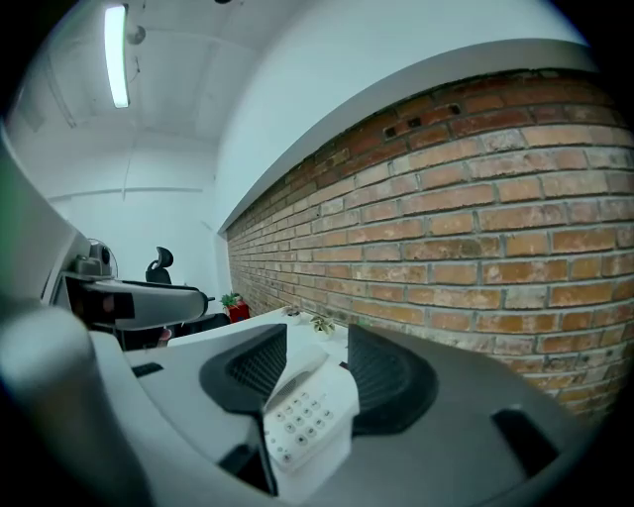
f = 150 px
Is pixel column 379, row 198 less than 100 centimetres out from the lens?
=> Yes.
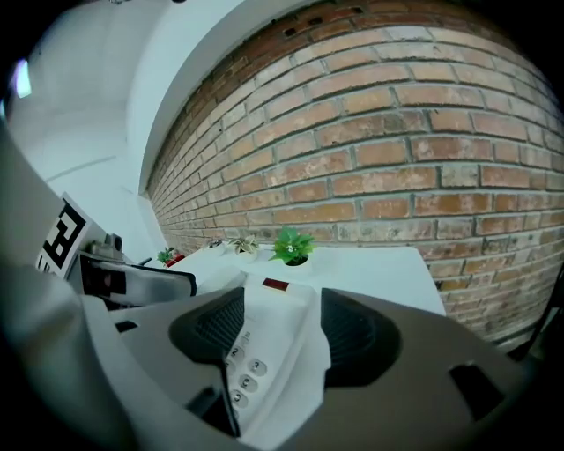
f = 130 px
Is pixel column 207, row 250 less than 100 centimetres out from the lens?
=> Yes.
